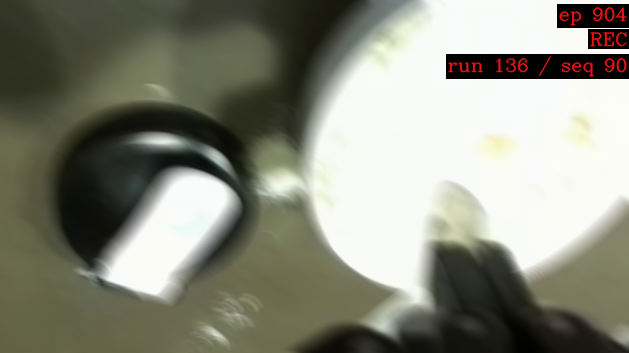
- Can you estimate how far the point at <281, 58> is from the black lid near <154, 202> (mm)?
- 89 millimetres.
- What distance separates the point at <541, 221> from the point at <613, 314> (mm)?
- 203 millimetres.
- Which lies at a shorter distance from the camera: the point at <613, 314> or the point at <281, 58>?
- The point at <281, 58>.
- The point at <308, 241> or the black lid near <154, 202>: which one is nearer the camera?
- The black lid near <154, 202>.
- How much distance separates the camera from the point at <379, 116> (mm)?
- 310 millimetres.
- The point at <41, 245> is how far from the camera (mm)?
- 383 millimetres.
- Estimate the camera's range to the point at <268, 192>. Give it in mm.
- 392 millimetres.
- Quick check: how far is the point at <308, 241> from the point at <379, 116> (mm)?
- 127 millimetres.
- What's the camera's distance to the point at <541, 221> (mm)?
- 357 millimetres.
